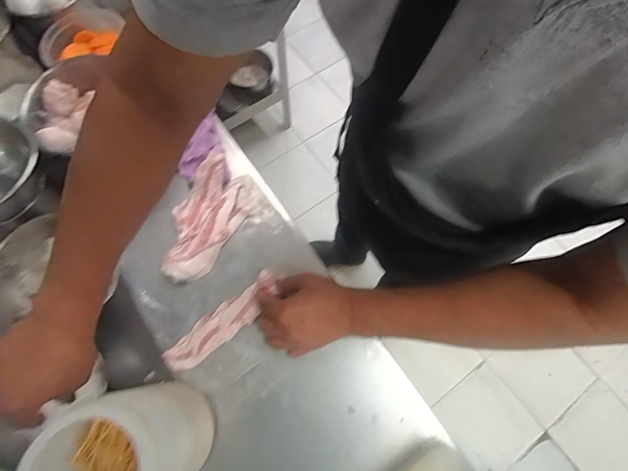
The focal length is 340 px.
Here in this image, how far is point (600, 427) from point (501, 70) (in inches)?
68.22

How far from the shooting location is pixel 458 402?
122.8 centimetres

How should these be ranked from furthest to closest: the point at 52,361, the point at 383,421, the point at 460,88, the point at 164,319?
1. the point at 164,319
2. the point at 383,421
3. the point at 52,361
4. the point at 460,88

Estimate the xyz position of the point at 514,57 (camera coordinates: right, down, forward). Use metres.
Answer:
(0.104, -0.092, 0.175)

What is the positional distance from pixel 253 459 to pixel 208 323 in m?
0.19

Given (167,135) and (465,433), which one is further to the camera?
(465,433)

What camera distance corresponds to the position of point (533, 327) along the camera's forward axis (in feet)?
1.00

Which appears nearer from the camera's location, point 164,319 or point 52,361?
point 52,361

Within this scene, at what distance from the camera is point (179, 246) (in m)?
0.53

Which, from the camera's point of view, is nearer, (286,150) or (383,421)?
(383,421)

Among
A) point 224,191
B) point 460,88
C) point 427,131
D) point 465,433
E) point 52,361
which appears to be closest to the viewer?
point 460,88

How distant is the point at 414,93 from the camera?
244mm

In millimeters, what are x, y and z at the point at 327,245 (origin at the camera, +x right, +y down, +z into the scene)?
(52, 38, 1331)

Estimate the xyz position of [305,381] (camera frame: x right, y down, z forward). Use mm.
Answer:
(-12, 210, 483)

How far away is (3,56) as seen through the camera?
1.804ft

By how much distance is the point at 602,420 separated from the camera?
133.0cm

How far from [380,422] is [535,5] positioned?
0.47 m

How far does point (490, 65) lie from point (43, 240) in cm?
58.4

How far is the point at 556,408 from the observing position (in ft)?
3.95

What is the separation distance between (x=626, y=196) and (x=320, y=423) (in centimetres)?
42.7

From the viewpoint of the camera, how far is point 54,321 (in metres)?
0.32

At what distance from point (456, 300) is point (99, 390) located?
0.47 metres

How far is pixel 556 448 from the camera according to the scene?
1.29 meters
